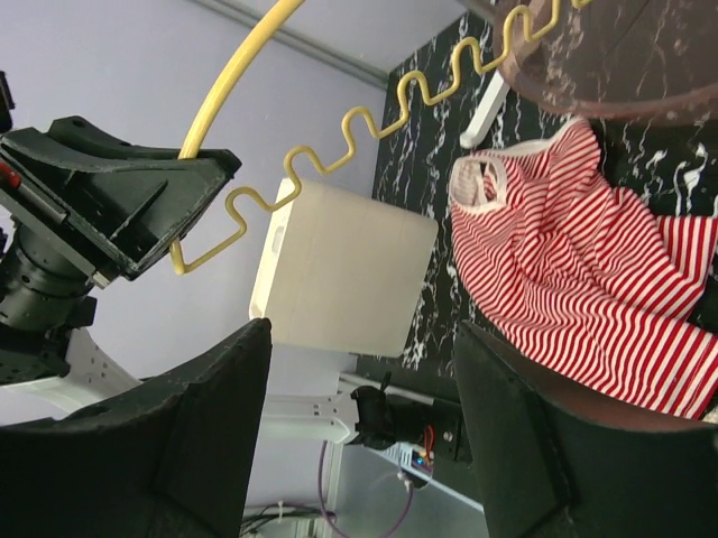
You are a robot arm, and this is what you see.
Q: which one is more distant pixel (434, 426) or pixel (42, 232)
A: Pixel (434, 426)
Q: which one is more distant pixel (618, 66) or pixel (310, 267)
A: Pixel (310, 267)
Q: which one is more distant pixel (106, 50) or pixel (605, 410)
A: Pixel (106, 50)
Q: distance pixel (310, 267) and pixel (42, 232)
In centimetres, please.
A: 46.9 cm
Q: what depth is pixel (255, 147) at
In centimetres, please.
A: 95.0 cm
